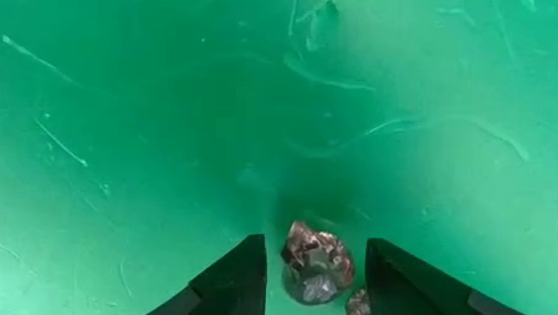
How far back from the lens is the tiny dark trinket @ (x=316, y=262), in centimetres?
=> 10.3 cm
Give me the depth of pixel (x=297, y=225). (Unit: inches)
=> 4.3 in
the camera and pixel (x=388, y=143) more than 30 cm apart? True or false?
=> false
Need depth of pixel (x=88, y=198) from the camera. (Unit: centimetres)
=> 10.5 cm
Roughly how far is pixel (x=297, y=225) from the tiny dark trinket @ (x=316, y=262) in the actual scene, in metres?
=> 0.012 m
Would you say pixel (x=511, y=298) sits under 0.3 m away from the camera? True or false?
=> true
